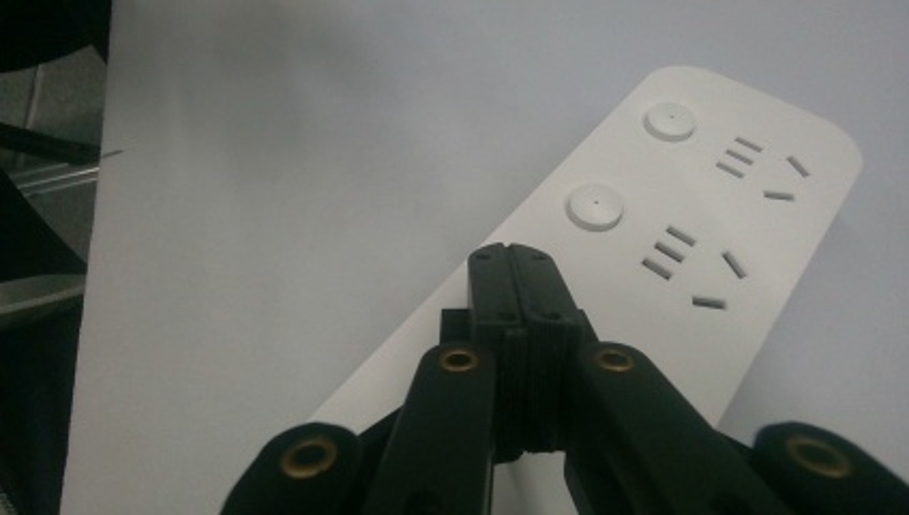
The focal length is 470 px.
The span of the round switch at (594, 207) from edge to edge is 0.015m.
From the look of it, the round switch at (594, 207) is 0.127m from the camera.
